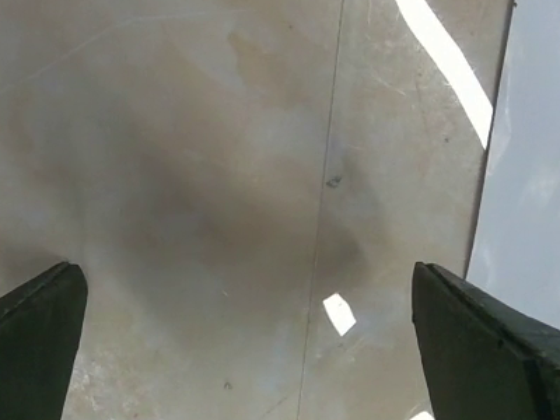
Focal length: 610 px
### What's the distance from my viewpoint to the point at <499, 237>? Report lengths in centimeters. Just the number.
17.8

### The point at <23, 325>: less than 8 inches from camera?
Yes

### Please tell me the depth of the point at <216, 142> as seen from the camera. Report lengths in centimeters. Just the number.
15.2

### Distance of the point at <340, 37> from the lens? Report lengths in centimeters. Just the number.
15.3

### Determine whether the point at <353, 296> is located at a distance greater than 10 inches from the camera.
No

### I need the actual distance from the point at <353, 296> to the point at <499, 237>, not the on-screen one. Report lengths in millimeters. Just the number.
46

